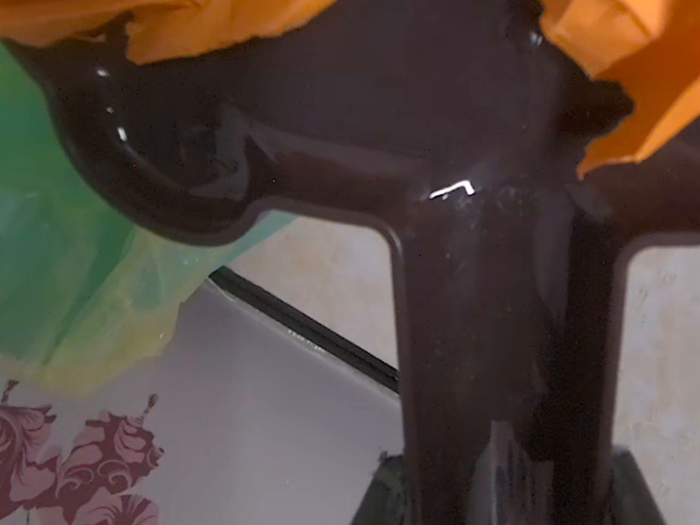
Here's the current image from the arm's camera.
depth of the spot at pixel [15, 8]: 3.3 inches
the spot at pixel [244, 404] compared to the spot at pixel [592, 26], nearer: the spot at pixel [592, 26]
how much farther the spot at pixel [297, 475] is than the spot at pixel [37, 257]: 10.0 inches
the spot at pixel [366, 455] z distance from camera: 20.1 inches
the spot at pixel [679, 484] range from camera: 15.6 inches
line length the spot at pixel [37, 257] to the spot at pixel [366, 455]: 13.0 inches
distance the spot at pixel [244, 404] to the spot at pixel [592, 26]: 19.4 inches
